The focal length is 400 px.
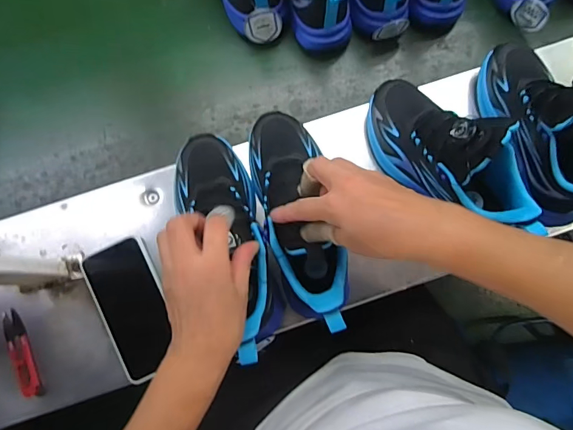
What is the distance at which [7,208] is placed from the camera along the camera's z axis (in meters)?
0.53

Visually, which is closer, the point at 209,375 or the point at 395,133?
the point at 209,375

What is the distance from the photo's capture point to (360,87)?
55.1cm

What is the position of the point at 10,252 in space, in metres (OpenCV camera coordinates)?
(-0.335, 0.046, 0.501)

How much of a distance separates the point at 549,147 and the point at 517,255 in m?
0.21

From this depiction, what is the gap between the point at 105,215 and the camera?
1.702 ft

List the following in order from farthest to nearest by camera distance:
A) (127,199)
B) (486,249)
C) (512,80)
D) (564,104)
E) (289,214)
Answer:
1. (127,199)
2. (512,80)
3. (564,104)
4. (289,214)
5. (486,249)

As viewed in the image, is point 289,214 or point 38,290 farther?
point 38,290

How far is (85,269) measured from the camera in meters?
0.48

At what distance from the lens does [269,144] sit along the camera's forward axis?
46.4cm

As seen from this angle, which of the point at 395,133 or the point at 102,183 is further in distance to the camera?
the point at 102,183

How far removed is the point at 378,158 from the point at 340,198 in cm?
20.2

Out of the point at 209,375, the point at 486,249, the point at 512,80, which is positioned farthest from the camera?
the point at 512,80

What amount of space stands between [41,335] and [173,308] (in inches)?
10.50

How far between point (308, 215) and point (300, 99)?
257 millimetres

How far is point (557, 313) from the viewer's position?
0.28 meters

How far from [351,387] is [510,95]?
374 mm

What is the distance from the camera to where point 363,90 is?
0.55 m

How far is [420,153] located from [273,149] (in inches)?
6.46

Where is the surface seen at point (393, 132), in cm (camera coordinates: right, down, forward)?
(12.5, -9.6, 46.9)

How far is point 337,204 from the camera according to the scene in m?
0.32

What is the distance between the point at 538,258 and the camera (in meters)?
0.27

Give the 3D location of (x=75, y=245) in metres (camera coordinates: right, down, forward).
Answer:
(-0.260, 0.037, 0.506)
